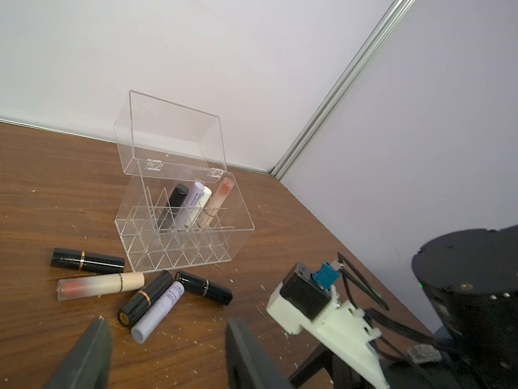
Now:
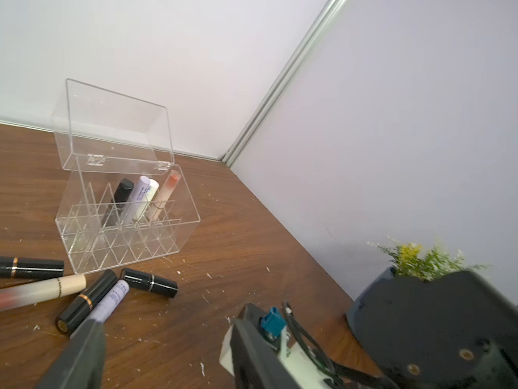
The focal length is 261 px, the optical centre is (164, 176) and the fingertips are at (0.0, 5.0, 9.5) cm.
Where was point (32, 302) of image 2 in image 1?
[97, 294]
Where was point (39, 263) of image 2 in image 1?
[103, 258]
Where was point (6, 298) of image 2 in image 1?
[76, 287]
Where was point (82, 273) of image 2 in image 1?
[140, 272]
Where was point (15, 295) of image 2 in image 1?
[83, 286]
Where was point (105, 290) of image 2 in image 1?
[162, 289]
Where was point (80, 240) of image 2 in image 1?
[137, 241]
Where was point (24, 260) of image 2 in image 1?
[90, 255]
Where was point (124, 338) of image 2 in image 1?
[180, 339]
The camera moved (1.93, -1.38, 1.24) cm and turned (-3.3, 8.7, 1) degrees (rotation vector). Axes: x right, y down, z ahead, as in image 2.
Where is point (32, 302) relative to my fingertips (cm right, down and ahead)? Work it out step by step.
Same point in image 1: (97, 294)
Lens distortion: small
With the camera's turn undone = (97, 294) rotated by (3.3, -8.7, -1) degrees = (57, 283)
Shift in x = 57 - 32 = 25 px
Pixels from centre = 57 - 164 = -107 px
Depth = (focal length × move right - pixels from centre × move ahead) / shift = (261 × 1.93 - (-107) × 1.24) / 25 = (503.73 - (-132.68)) / 25 = 636.41 / 25 = 25.5 cm
Right of the camera ≈ -13.0 cm
Down from the camera ≈ 11.5 cm
Offset = (right, down, depth) - fingertips = (-13.0, 11.5, 25.5) - (0.0, 5.0, 9.5) = (-13.0, 6.5, 16.0) cm
Between the fingers? no
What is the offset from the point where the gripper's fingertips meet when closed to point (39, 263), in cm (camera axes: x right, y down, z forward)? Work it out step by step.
Same point in image 1: (103, 258)
Lens distortion: small
With the camera's turn undone = (103, 258) rotated by (3.3, -8.7, -1) degrees = (62, 247)
Shift in x = 62 - 39 = 23 px
Pixels from centre = 62 - 164 = -102 px
Depth = (focal length × move right - pixels from centre × move ahead) / shift = (261 × 1.93 - (-102) × 1.24) / 23 = (503.73 - (-126.48)) / 23 = 630.21 / 23 = 27.4 cm
Right of the camera ≈ -13.2 cm
Down from the camera ≈ 8.5 cm
Offset = (right, down, depth) - fingertips = (-13.2, 8.5, 27.4) - (0.0, 5.0, 9.5) = (-13.2, 3.5, 17.9) cm
Between the fingers? no
